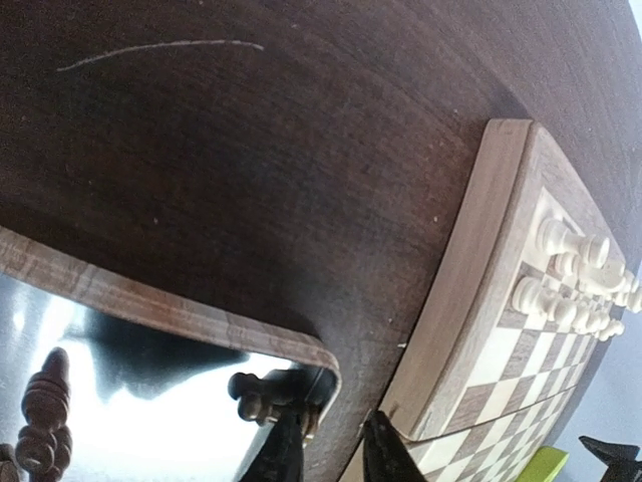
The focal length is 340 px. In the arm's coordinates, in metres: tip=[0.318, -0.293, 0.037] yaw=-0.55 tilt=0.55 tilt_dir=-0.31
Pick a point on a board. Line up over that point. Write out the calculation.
Board: at (512, 362)
Where the gripper would land: (305, 391)
Offset right in the picture ≈ 0.109 m
Offset up in the picture ≈ -0.022 m (measured in the arm's xy plane; from this camera angle, the point appears above the landing spot)
Picture right, in the arm's axes = (cos(yaw), sin(yaw)) = (cos(-0.55), sin(-0.55)) = (0.853, -0.523)
Picture up, in the arm's axes = (-sin(yaw), cos(yaw)) = (0.523, 0.853)
Move = offset right * picture right + offset up * picture up = 0.109 * (0.853, -0.523) + (-0.022) * (0.523, 0.853) = (0.081, -0.076) m
Goal = tip + move = (0.318, -0.293) + (0.081, -0.076) = (0.399, -0.369) m
Length of the move = sqrt(0.081^2 + (-0.076)^2) = 0.111 m
Lined up already (within 0.02 m)? 0.111 >= 0.02, so no
